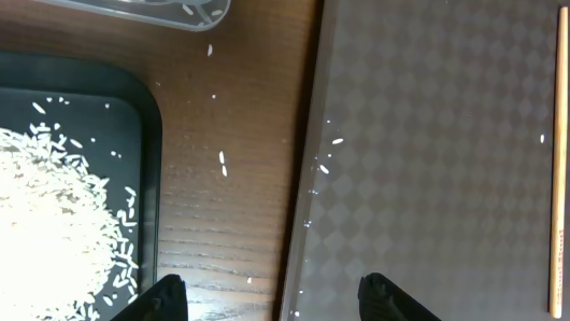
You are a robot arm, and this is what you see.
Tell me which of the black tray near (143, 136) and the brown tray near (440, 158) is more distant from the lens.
the brown tray
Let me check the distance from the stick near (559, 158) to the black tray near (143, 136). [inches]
12.0 inches
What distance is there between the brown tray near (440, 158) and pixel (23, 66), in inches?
9.8 inches
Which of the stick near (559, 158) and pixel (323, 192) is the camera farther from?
the stick near (559, 158)
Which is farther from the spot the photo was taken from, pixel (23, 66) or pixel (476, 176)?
pixel (476, 176)
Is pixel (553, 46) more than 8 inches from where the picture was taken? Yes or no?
yes
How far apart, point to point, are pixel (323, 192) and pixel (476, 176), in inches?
4.8 inches
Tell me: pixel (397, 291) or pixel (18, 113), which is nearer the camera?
pixel (397, 291)
